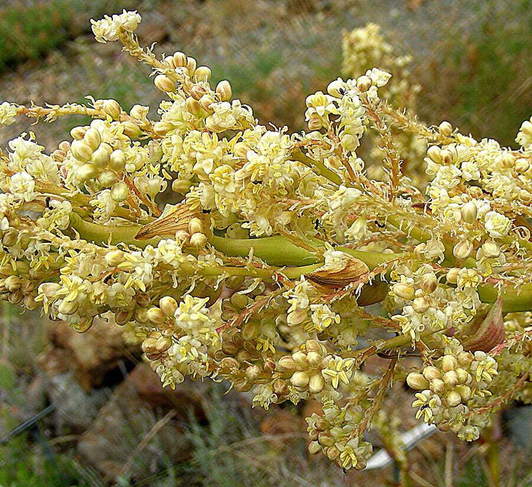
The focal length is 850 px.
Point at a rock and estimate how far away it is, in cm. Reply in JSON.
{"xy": [89, 350], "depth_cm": 130.4}
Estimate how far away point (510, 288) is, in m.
0.65
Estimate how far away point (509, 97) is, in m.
1.41
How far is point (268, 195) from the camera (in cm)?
64.0
